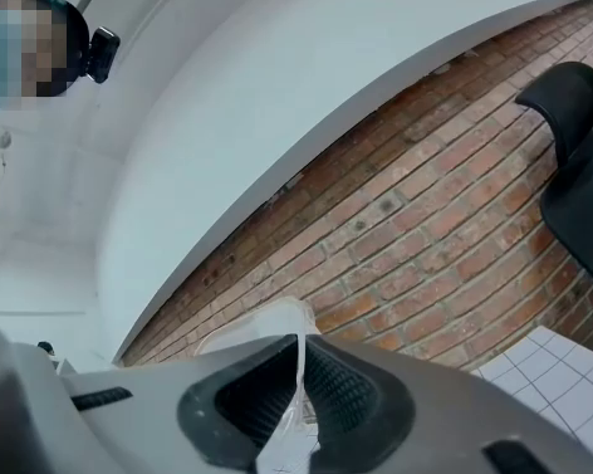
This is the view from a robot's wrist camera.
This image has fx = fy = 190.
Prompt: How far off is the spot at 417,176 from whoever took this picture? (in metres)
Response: It's 0.424 m away.

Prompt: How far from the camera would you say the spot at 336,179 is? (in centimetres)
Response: About 53.5 cm.

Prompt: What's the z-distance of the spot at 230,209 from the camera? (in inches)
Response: 21.5 in.

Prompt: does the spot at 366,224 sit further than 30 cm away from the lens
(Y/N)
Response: Y

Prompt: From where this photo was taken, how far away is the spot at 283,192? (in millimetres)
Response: 620 mm or so.

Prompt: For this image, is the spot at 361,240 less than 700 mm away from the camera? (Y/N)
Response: Y

